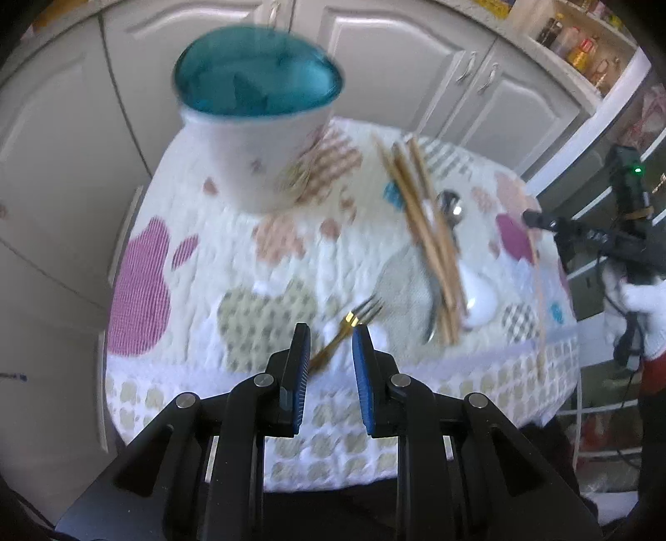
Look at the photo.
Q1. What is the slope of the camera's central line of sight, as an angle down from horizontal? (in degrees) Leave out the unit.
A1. 64

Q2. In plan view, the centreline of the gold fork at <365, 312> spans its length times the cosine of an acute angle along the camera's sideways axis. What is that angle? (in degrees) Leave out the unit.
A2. 45

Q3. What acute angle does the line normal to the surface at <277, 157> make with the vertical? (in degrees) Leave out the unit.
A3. 85

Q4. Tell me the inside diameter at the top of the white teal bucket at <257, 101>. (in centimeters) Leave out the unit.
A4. 11

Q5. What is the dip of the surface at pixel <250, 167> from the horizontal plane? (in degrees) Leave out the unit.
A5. 83

